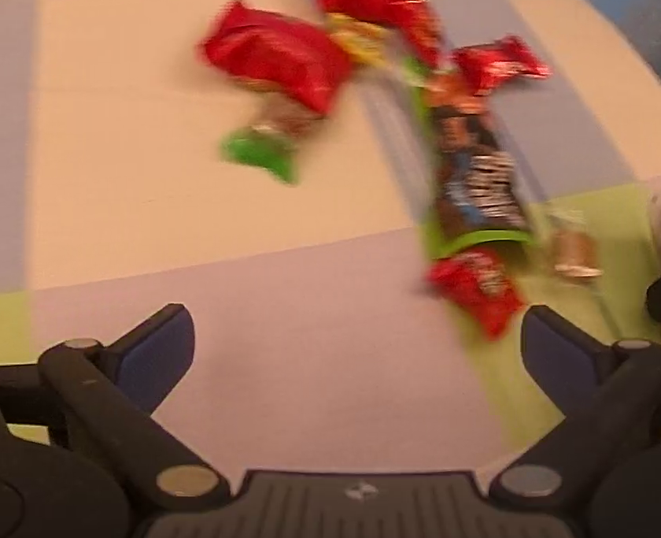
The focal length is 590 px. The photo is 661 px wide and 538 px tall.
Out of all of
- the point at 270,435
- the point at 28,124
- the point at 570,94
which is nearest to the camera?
the point at 270,435

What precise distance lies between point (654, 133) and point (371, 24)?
0.633 ft

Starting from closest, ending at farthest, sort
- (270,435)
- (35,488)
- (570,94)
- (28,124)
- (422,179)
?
(35,488) → (270,435) → (28,124) → (422,179) → (570,94)

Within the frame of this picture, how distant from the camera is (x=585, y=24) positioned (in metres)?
0.377

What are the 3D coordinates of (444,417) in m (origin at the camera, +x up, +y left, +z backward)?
(-0.052, -0.038, -0.196)

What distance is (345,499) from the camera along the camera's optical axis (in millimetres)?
63

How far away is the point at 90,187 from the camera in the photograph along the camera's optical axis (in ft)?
0.679

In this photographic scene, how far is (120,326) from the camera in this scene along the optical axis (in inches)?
7.26

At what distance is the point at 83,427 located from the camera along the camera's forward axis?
0.078 meters

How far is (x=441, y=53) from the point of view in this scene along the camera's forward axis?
1.000 feet

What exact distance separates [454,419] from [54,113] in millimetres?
195

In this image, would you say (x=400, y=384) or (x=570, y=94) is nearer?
(x=400, y=384)

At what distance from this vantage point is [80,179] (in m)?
0.208

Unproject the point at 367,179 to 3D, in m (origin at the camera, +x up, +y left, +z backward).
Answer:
(0.038, -0.015, -0.244)

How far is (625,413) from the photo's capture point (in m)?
0.075

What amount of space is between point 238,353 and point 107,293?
48mm

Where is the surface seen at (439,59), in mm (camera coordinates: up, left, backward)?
(112, -59, -300)

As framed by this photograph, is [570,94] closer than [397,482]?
No

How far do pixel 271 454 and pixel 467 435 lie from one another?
67mm

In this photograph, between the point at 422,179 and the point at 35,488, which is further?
the point at 422,179

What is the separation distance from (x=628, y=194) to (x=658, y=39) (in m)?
0.884

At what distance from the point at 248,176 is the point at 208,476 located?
17.5cm

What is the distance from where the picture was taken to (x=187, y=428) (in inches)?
6.82
